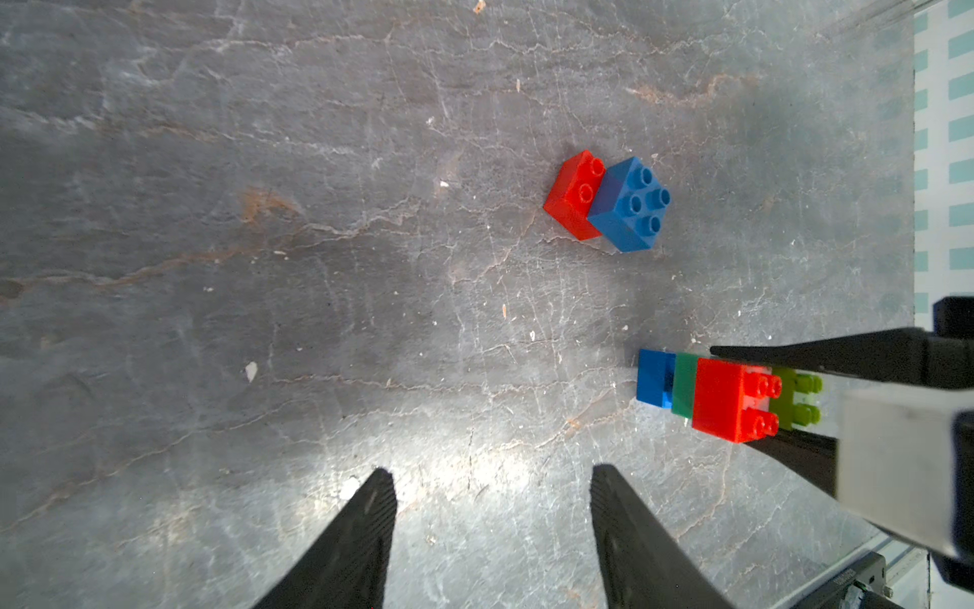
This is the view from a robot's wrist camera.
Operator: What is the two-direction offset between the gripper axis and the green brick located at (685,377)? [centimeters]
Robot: right by 10.2, down by 2.7
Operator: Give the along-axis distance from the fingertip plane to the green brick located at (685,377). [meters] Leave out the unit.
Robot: 0.078
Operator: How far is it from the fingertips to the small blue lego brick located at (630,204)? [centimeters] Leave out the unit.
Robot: 13.2
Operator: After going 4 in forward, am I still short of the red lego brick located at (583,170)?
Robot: Yep
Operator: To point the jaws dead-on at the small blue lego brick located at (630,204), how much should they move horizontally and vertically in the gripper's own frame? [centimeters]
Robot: right by 6.7, up by 5.2
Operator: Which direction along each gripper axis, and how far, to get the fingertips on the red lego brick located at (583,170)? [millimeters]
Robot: right by 49, up by 63, forward by 125
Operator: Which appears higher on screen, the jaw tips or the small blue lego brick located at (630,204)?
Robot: The small blue lego brick located at (630,204)
